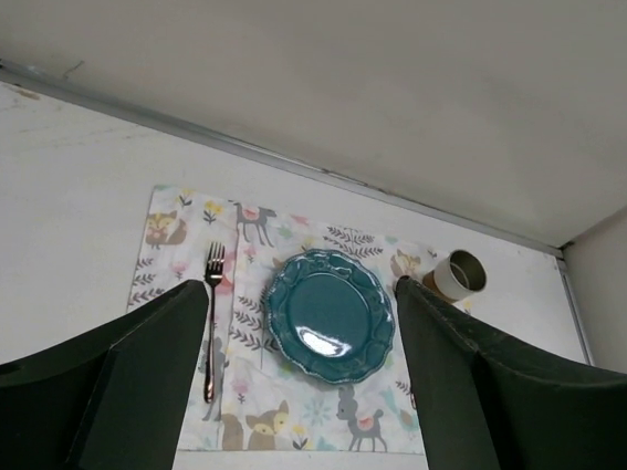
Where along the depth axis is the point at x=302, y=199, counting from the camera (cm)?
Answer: 73.3
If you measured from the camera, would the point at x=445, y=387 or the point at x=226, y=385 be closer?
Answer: point at x=445, y=387
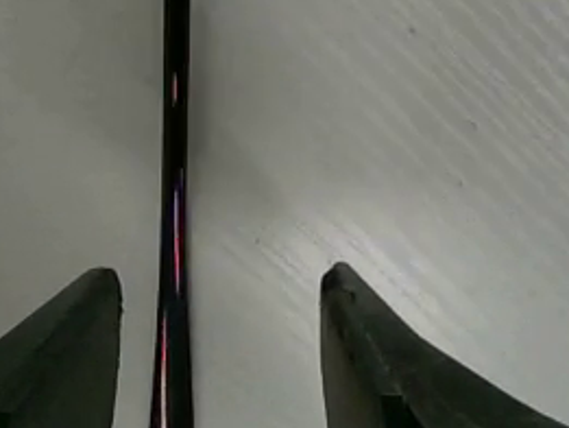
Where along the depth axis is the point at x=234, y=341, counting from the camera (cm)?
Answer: 18.3
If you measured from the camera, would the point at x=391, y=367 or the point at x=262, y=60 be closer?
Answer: point at x=391, y=367
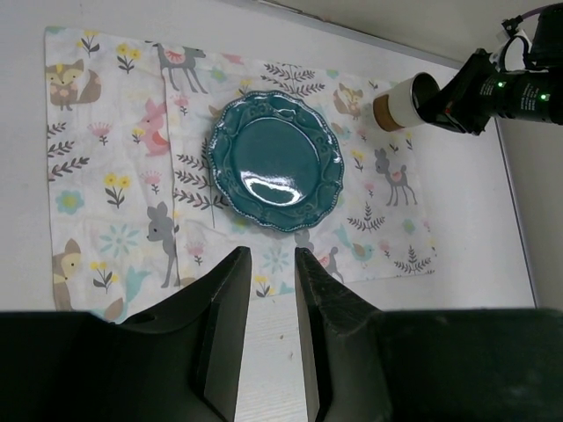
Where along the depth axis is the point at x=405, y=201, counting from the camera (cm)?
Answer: 58.9
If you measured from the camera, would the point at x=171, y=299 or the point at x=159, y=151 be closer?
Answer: point at x=171, y=299
